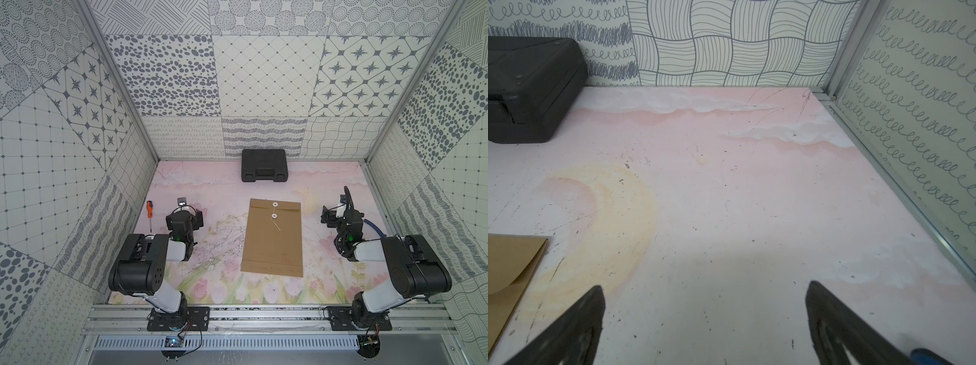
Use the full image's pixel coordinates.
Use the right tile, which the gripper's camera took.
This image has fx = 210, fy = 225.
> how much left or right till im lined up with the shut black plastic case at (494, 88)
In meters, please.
left: 0.225 meters
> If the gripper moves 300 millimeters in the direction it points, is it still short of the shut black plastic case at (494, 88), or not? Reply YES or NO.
NO
